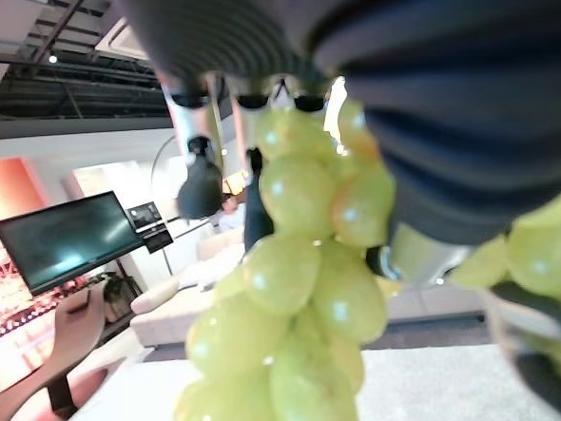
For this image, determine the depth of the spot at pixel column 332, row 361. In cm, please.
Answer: 8
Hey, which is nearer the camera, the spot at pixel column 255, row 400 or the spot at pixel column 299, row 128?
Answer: spot at pixel column 255, row 400
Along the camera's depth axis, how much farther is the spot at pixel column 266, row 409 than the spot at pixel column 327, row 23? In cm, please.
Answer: 3
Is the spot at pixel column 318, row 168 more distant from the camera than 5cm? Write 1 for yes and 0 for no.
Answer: 1
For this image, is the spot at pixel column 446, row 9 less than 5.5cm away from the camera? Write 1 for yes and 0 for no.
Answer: 1
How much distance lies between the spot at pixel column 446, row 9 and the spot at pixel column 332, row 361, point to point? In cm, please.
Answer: 8
